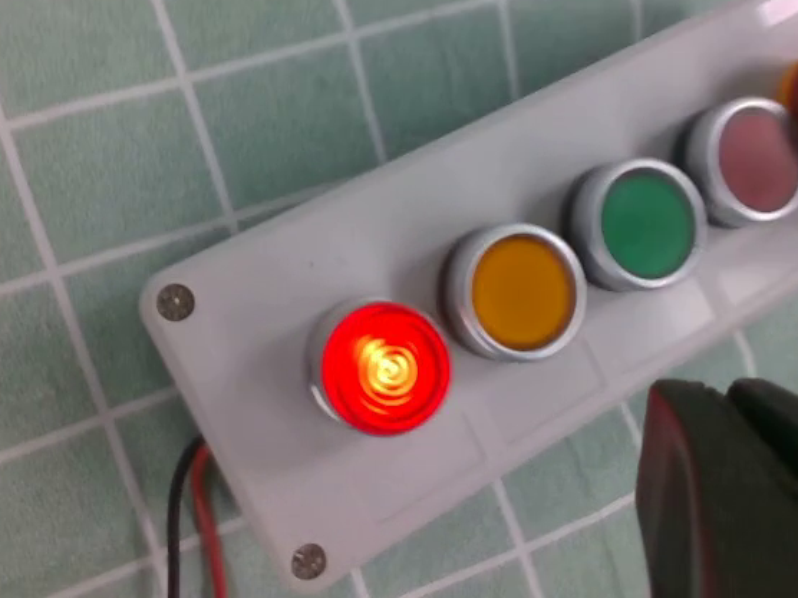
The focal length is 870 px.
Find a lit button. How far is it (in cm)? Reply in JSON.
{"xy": [381, 369], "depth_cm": 15.6}
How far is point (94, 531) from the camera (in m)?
0.22
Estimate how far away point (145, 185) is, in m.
0.22
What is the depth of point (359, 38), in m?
0.24
